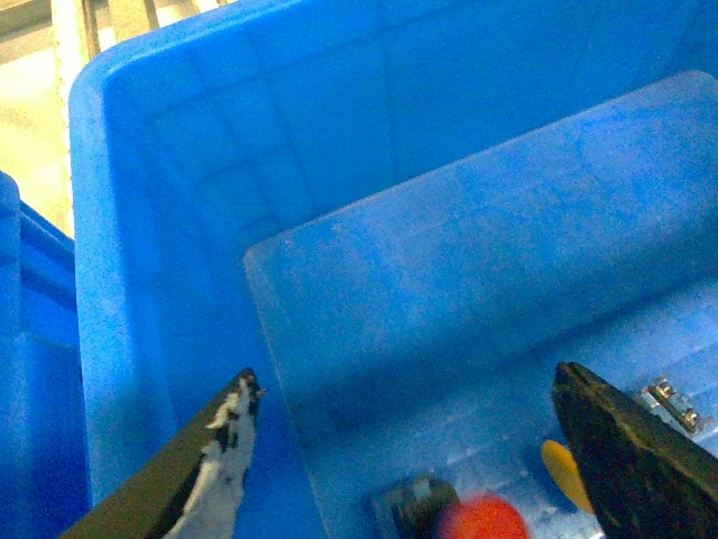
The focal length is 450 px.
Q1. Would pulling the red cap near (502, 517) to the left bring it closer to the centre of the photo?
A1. yes

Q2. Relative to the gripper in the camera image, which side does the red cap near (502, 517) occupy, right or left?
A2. right

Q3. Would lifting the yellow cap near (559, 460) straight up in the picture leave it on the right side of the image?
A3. yes

